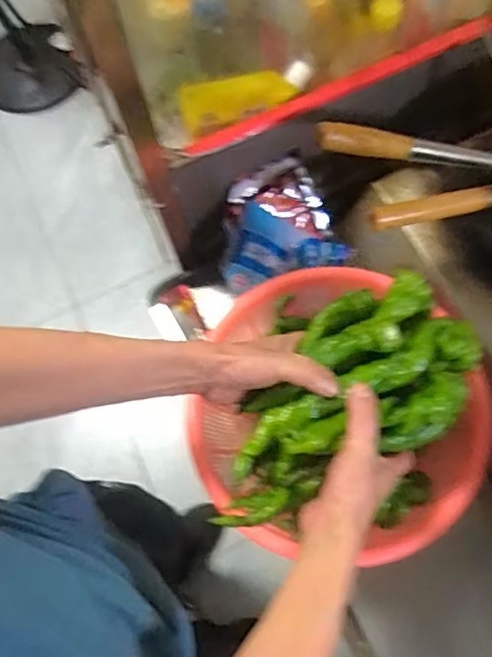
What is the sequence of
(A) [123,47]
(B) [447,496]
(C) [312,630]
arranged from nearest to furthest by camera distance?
(C) [312,630], (B) [447,496], (A) [123,47]

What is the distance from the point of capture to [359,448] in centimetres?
45.6

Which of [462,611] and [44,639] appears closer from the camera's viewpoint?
[44,639]

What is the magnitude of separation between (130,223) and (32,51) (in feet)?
2.725

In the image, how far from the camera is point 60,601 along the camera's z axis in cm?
34.9

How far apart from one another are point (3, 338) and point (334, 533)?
307mm

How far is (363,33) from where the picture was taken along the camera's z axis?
26.23 inches

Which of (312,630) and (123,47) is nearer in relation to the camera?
(312,630)

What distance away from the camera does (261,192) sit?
717mm

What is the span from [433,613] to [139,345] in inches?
17.87

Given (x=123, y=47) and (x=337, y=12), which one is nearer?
(x=337, y=12)

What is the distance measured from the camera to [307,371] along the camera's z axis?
47.8cm

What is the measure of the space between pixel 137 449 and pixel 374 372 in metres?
1.078

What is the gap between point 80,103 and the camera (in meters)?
1.909

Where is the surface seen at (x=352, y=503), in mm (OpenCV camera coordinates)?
(88, 143, 439)

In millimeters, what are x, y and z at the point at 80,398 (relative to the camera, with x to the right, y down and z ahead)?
(-140, 60, 466)

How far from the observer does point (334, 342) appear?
1.632ft

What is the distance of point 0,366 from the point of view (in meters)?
0.427

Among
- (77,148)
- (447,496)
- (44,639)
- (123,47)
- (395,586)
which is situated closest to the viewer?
(44,639)

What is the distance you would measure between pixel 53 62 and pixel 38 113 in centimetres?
19.3

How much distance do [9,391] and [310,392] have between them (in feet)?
0.819

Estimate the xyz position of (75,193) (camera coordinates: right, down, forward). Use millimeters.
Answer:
(-569, -452, 1855)

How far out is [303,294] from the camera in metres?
0.658
